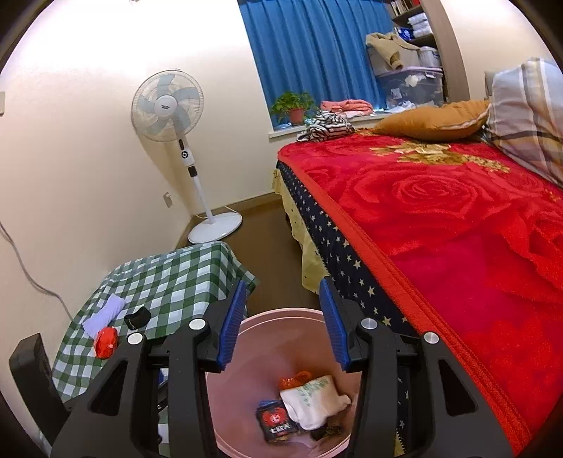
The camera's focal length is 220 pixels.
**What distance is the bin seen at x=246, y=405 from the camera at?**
12 in

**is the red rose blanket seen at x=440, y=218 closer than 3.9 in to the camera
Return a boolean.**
false

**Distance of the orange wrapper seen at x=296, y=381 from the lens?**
15 in

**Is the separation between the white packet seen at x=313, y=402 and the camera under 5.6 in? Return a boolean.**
false

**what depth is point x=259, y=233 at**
52 in

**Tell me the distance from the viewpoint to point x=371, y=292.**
8 in

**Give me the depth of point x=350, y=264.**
10 in

